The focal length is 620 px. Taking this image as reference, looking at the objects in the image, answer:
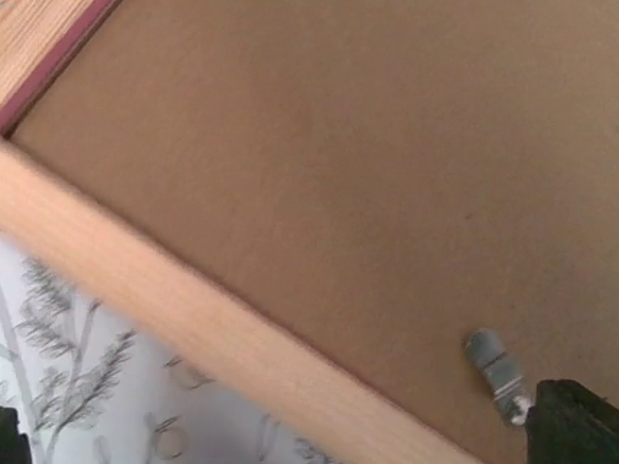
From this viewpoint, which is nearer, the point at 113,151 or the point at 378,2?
the point at 113,151

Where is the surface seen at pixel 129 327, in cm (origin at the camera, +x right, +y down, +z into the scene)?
(-4.4, 2.3, 14.6)

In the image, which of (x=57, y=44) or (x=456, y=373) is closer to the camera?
(x=57, y=44)

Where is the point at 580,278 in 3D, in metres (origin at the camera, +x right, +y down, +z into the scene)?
(0.071, 0.012, 0.172)

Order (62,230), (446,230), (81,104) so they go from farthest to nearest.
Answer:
1. (446,230)
2. (81,104)
3. (62,230)

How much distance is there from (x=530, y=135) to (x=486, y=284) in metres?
0.04

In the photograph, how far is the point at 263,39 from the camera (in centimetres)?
16.4

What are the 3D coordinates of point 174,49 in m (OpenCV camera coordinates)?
(-0.035, -0.047, 0.156)

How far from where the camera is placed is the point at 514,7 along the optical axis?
0.19m

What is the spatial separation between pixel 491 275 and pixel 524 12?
7.9cm

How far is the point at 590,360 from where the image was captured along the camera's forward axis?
6.60 inches

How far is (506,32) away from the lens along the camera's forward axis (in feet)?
0.60

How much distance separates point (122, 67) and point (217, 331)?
0.07 m

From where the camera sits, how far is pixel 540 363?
164 millimetres

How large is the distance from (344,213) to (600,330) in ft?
0.24

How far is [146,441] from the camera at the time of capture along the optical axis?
142mm

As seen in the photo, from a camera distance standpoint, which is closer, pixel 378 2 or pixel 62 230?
pixel 62 230

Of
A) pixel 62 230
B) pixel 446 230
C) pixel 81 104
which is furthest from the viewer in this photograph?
pixel 446 230

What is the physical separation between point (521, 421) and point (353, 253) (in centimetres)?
5.7

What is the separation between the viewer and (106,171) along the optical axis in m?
0.14

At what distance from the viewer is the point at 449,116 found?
173 millimetres

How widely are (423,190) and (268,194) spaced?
0.136ft

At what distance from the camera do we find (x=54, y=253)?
12.1cm
